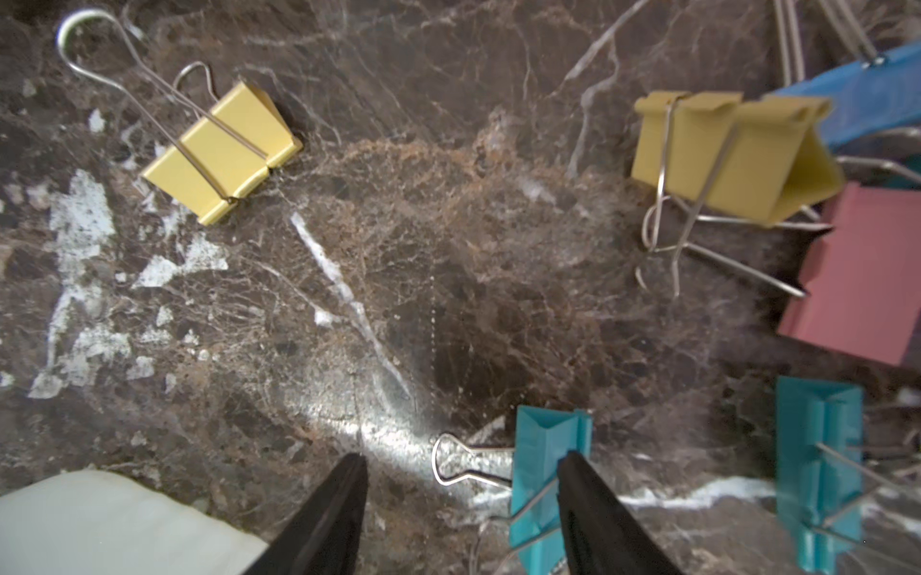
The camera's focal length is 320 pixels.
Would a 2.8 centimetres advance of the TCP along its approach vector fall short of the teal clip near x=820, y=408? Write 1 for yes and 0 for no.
0
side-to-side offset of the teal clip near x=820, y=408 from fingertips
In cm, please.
Right: 11.2 centimetres.
